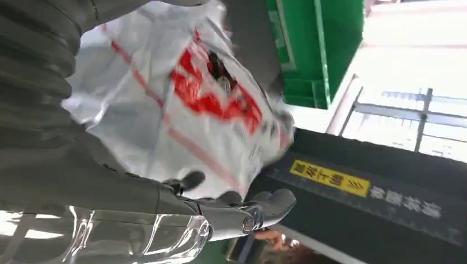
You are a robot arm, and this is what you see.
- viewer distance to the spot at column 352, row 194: 0.279 m
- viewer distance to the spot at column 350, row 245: 0.247 m
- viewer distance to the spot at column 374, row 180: 0.281 m
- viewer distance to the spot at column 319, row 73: 0.476 m
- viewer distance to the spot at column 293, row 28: 0.454 m
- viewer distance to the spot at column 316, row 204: 0.285 m
